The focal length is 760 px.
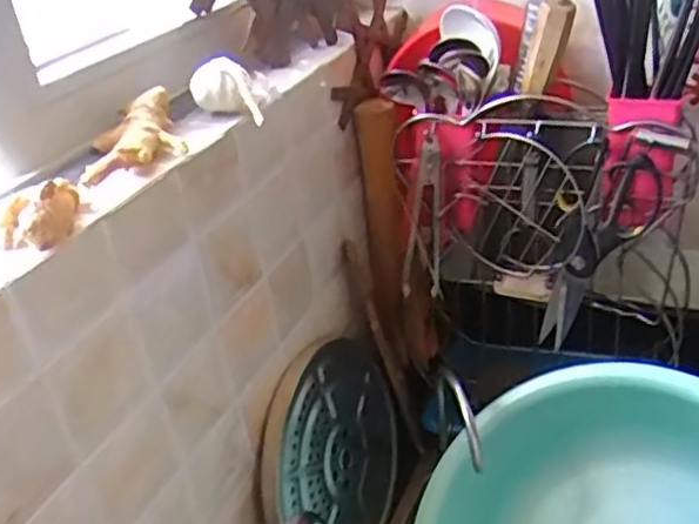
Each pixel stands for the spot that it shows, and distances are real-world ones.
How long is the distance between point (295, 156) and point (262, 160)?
0.185ft

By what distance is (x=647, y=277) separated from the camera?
0.797 m

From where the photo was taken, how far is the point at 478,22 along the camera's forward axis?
0.665 meters

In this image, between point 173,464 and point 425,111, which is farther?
point 425,111

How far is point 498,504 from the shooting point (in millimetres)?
774

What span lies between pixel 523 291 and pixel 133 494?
0.423 meters

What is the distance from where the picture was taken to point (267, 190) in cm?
62.1

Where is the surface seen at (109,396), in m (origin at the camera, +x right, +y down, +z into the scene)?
(-0.151, 0.085, 0.486)

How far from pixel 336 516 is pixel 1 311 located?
40.4cm

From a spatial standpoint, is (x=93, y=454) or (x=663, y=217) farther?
(x=663, y=217)

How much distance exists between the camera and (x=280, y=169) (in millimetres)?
631

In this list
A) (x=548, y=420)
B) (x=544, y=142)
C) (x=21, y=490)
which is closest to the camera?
(x=21, y=490)

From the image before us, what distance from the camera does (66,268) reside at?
44.3cm

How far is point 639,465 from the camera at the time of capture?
74.6cm

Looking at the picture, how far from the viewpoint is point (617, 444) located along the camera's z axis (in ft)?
2.435

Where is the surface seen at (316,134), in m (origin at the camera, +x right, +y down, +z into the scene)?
(-0.030, -0.117, 0.695)

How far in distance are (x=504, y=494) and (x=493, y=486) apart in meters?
0.014

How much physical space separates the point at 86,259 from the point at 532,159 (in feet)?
1.328

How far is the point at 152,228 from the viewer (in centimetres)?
51.0

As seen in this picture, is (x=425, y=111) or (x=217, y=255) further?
(x=425, y=111)

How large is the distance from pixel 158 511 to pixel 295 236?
0.262 metres

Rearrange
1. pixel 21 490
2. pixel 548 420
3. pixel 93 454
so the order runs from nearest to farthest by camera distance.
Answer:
pixel 21 490 → pixel 93 454 → pixel 548 420

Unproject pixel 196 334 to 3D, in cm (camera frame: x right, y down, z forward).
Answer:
(-11.3, 5.4, 56.9)
